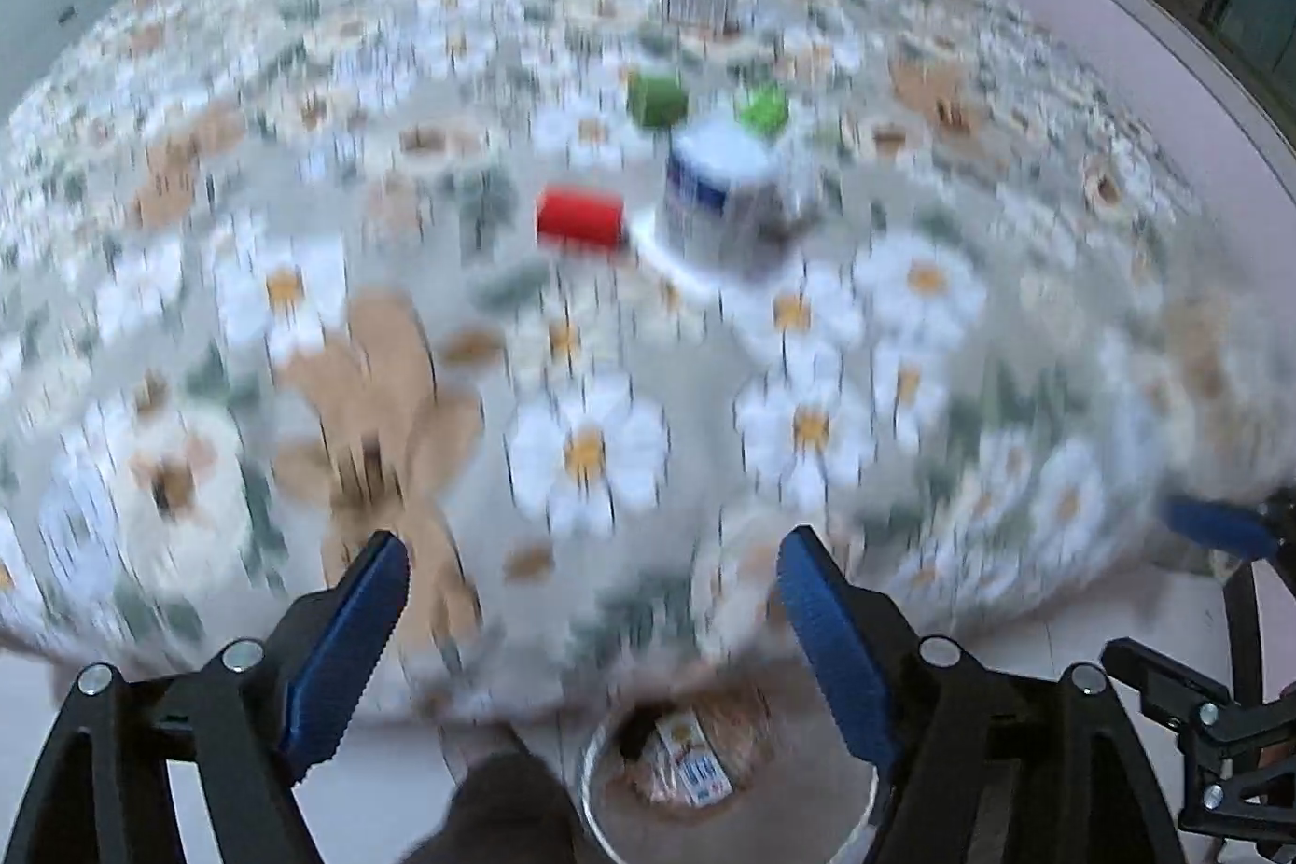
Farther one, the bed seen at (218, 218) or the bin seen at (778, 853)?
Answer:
It would be the bin.
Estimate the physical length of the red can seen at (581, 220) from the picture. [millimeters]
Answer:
It's about 44 millimeters long.
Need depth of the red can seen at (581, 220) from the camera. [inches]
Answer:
Depth: 10.6 inches.
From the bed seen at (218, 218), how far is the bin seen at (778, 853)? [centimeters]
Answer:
Straight line: 68.7 centimeters.
